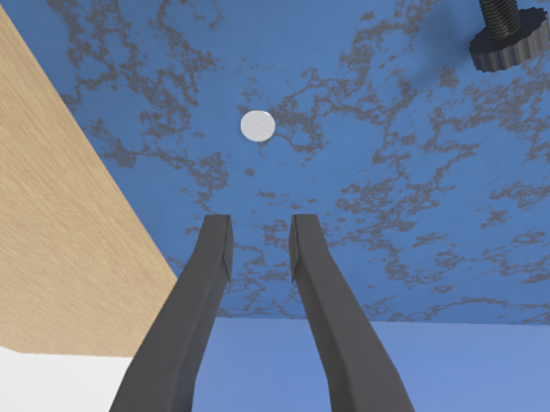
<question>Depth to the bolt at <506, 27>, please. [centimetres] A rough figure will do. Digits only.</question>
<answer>13</answer>
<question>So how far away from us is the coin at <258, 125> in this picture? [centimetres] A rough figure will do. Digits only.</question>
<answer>18</answer>
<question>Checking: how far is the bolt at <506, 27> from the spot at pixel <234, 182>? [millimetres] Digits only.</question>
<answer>191</answer>
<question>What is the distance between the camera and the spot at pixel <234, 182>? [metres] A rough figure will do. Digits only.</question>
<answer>0.23</answer>
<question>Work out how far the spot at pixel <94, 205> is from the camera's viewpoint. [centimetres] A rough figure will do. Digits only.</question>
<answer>134</answer>
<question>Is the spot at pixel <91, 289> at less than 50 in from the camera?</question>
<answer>nope</answer>
